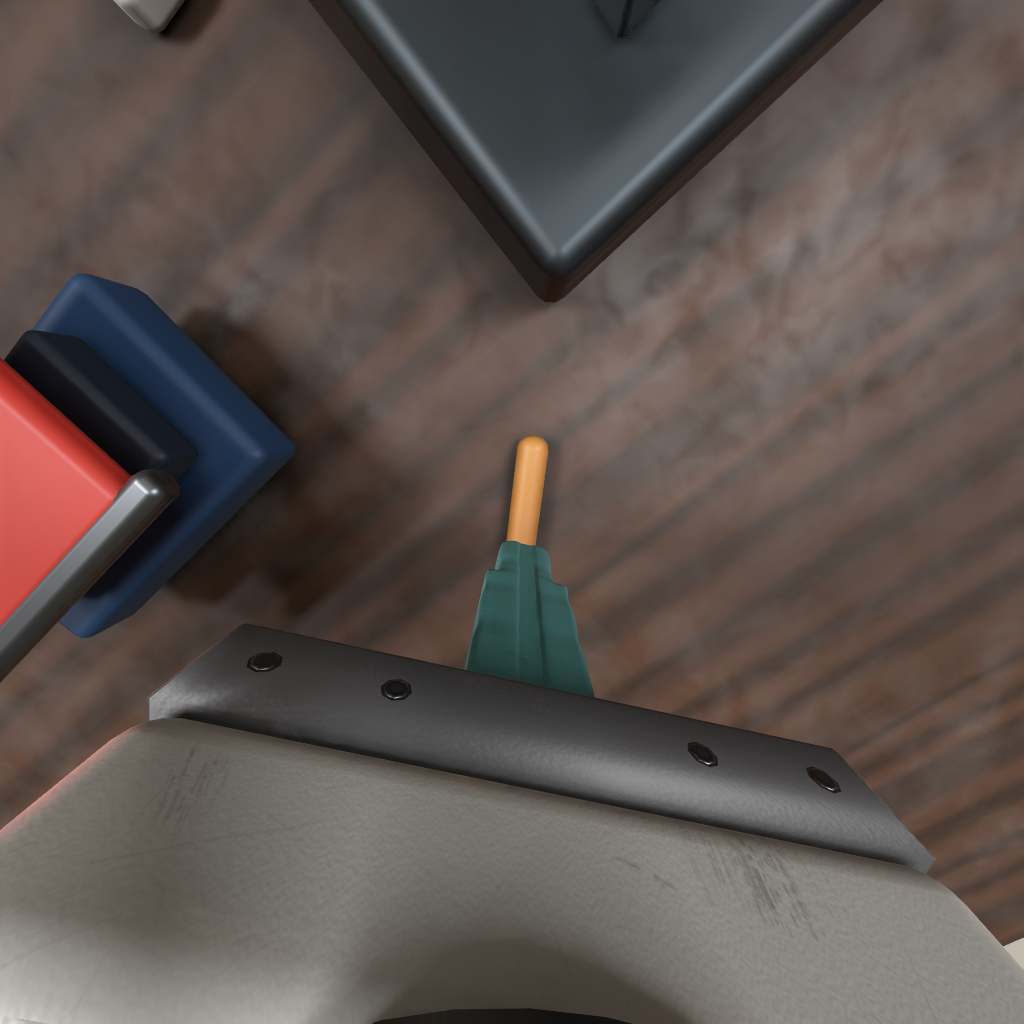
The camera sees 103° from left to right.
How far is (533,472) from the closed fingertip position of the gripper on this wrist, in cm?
6.6

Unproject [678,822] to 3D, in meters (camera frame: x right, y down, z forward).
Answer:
(0.022, 0.041, 0.053)

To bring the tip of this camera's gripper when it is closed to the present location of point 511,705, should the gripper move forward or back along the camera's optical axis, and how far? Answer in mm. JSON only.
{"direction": "back", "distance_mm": 118}

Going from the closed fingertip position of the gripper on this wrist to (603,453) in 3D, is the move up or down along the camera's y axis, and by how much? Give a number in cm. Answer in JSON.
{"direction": "up", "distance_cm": 6.1}

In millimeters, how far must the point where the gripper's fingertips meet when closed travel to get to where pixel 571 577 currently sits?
89

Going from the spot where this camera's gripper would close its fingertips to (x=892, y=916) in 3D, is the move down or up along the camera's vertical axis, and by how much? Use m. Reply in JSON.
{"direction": "down", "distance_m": 0.021}

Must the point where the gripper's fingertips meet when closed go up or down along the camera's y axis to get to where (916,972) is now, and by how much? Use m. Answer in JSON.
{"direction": "down", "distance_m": 0.022}

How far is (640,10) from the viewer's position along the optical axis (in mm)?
136

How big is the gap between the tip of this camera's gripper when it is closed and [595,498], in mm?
88

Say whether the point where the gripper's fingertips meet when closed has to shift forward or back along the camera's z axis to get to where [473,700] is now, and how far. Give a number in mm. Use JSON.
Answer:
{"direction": "back", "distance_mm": 119}

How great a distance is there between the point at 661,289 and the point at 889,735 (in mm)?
347

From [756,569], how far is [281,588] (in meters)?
0.311

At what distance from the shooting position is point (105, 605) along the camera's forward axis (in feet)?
0.708

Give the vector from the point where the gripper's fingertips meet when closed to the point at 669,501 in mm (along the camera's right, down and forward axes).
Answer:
(94, -32, 65)

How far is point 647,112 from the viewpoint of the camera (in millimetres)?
150

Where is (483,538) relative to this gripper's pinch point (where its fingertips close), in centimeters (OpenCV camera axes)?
(-2.2, -0.9, 7.4)

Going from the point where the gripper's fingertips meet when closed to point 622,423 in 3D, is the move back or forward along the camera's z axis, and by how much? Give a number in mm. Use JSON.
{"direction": "forward", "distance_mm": 54}

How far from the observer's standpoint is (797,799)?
6.1 cm

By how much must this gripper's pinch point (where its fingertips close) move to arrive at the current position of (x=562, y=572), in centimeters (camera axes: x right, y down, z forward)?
(2.9, 1.4, 7.9)

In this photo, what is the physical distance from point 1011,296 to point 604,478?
0.767 feet
